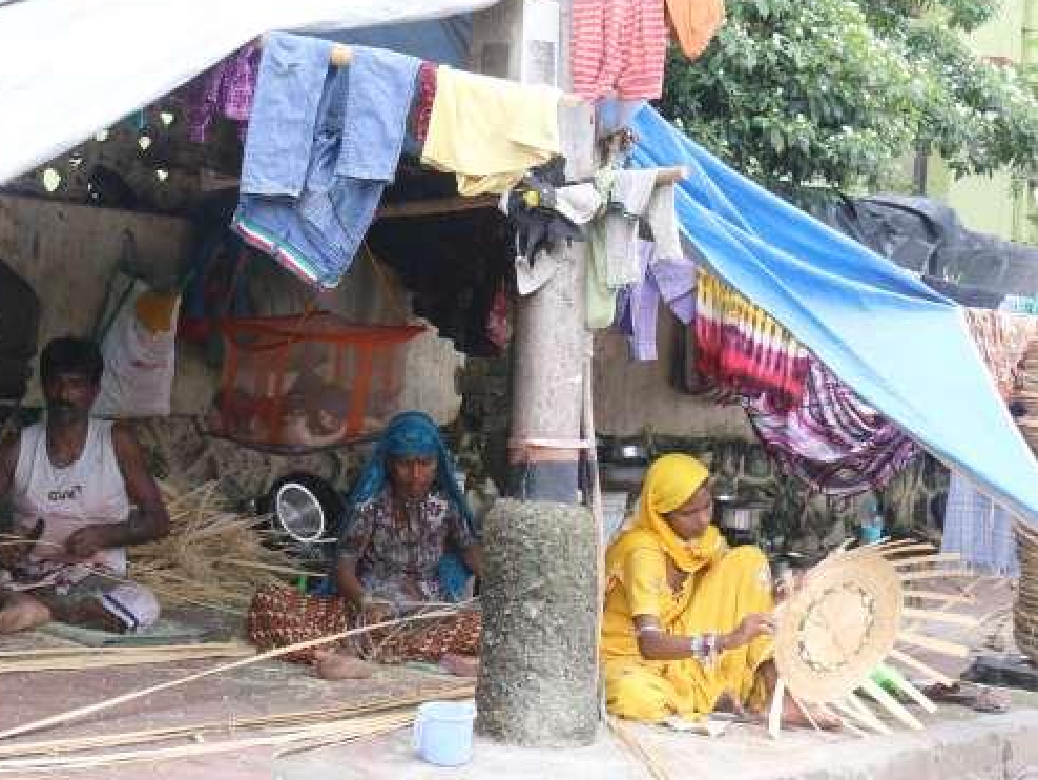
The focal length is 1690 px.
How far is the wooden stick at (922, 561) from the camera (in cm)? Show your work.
Edge pixels: (892, 562), (961, 561)
True span: about 24.9 cm
Apparent span = sqrt((961 - 892)^2 + (562 - 561)^2) = 69 px
Distance = focal length * true span / apparent span = 1690 * 24.9 / 69 = 609.9 cm
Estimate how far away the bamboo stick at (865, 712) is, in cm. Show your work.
Edge pixels: (849, 691), (884, 733)
True span: about 18.9 cm
Apparent span = sqrt((884 - 849)^2 + (733 - 691)^2) = 55 px
Distance = focal length * true span / apparent span = 1690 * 18.9 / 55 = 580.7 cm
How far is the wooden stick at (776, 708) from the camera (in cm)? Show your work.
Edge pixels: (778, 677), (773, 738)
True span: about 20.7 cm
Apparent span = sqrt((778 - 773)^2 + (738 - 677)^2) = 61 px
Distance = focal length * true span / apparent span = 1690 * 20.7 / 61 = 573.5 cm
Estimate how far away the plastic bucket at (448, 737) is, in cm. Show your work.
Edge pixels: (444, 700), (444, 766)
True span: about 19.3 cm
Apparent span = 766 - 700 = 66 px
Distance = focal length * true span / apparent span = 1690 * 19.3 / 66 = 494.2 cm
